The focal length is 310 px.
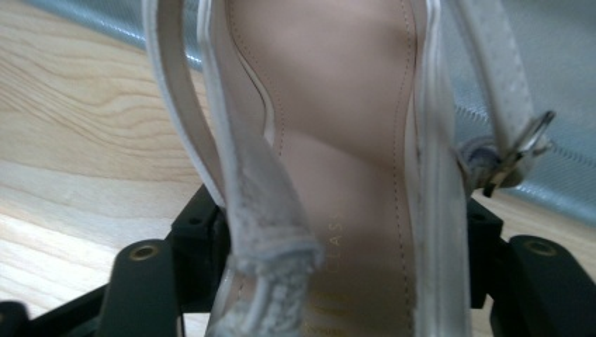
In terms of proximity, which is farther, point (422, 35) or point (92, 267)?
point (92, 267)

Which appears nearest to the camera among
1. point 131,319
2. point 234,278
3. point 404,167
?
point 131,319

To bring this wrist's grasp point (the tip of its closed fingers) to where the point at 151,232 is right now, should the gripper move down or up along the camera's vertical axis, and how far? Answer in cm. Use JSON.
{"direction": "down", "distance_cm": 1.8}

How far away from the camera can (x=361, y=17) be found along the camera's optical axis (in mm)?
101

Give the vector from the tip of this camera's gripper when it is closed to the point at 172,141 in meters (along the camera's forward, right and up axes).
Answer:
(0.021, -0.063, 0.021)

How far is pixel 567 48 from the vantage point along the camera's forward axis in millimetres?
136

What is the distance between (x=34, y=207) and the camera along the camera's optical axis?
0.428 feet

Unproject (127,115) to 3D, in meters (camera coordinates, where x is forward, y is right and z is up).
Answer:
(0.135, -0.075, 0.024)

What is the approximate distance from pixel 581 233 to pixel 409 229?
0.312 ft

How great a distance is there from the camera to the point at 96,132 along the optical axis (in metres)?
0.13

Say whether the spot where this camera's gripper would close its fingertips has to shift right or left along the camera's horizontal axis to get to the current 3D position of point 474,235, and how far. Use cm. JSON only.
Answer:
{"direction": "right", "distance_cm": 3.2}

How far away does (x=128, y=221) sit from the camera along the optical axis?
0.424 feet

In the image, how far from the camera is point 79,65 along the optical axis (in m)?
0.14

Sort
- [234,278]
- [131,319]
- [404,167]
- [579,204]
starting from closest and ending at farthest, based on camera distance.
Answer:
1. [131,319]
2. [234,278]
3. [404,167]
4. [579,204]

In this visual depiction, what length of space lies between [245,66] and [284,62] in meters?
0.01

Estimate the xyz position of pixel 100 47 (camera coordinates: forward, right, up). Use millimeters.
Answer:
(139, -90, 56)

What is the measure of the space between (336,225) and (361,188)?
0.01 meters

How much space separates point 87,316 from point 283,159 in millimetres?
64

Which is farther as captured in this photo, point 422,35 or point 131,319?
point 422,35

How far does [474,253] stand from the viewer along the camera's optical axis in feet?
0.23

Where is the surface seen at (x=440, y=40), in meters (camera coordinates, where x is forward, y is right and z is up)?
(0.098, 0.046, 0.042)

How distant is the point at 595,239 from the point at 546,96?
0.210ft

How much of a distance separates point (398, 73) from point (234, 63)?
0.06 metres

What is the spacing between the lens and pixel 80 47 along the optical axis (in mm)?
139

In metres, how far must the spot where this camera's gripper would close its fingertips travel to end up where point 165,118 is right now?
0.08

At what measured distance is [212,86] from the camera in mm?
99

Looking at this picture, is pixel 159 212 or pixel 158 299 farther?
pixel 159 212
